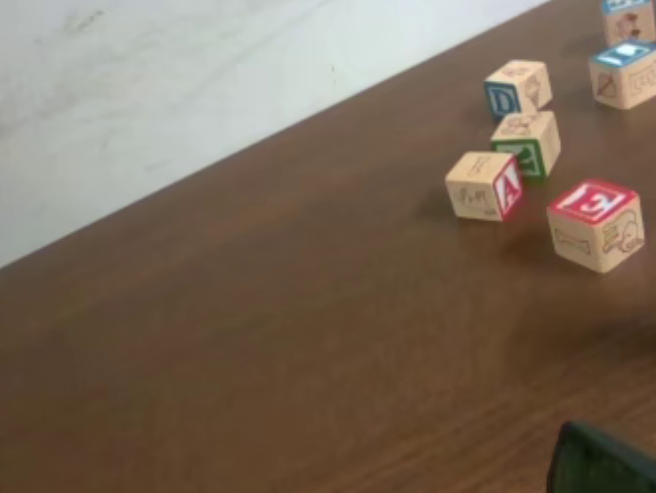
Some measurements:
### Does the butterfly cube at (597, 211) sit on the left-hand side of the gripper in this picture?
no

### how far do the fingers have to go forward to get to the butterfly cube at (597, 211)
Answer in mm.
210 mm

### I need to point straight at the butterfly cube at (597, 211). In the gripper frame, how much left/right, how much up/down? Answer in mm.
172 mm right, 55 mm down

